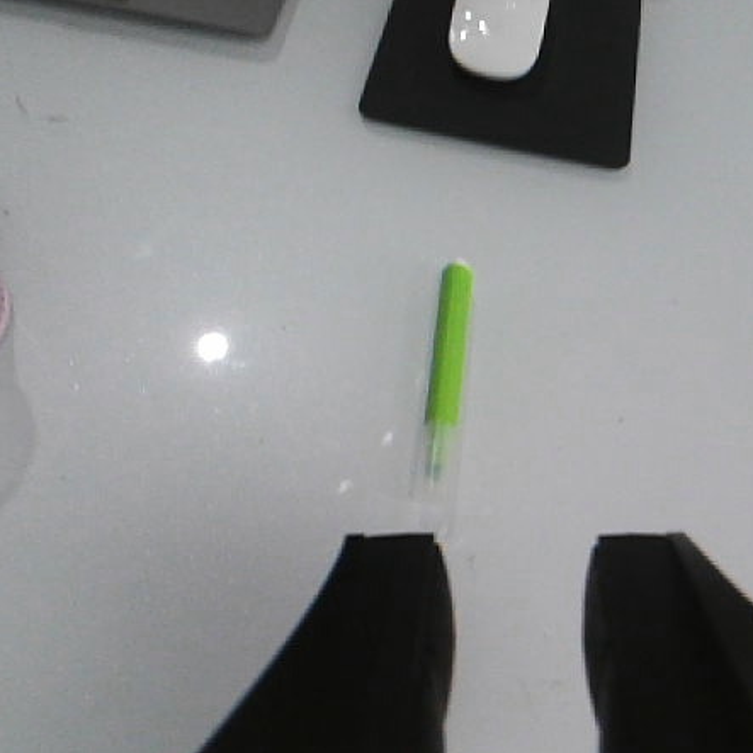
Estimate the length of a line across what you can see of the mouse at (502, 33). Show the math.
True size ~ 5.7 cm
Edges: (449, 33), (543, 33)
Size in pixels = 543 - 449 = 94 px
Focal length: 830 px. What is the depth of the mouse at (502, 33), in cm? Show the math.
Depth = focal length * true size / size in pixels = 830 * 5.7 / 94 = 50.3 cm
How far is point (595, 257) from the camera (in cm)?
46.1
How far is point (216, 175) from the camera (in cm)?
45.0
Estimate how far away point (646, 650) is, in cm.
9.0
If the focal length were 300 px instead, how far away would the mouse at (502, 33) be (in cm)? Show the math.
Depth = focal length * true size / size in pixels = 300 * 5.7 / 94 = 18.2 cm
